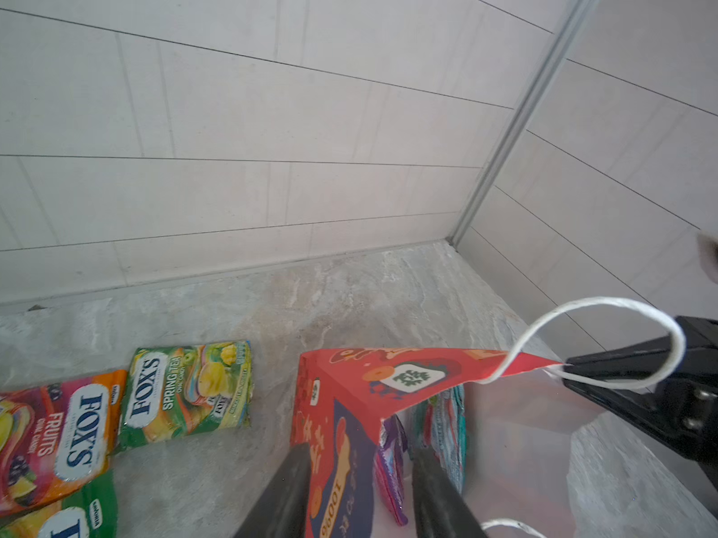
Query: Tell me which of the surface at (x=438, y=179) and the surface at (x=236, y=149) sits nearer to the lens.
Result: The surface at (x=236, y=149).
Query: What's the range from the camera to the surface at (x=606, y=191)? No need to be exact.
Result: ~604 millimeters.
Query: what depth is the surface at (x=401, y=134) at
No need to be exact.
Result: ~583 millimeters.
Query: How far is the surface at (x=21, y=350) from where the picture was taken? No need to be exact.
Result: ~377 millimeters.
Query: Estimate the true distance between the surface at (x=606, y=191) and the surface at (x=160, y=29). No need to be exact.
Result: ~774 millimeters.
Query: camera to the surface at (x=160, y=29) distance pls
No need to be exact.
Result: ~364 millimeters.
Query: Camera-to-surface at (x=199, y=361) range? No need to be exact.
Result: ~392 millimeters.
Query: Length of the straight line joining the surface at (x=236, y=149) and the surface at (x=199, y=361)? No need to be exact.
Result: ~298 millimeters.
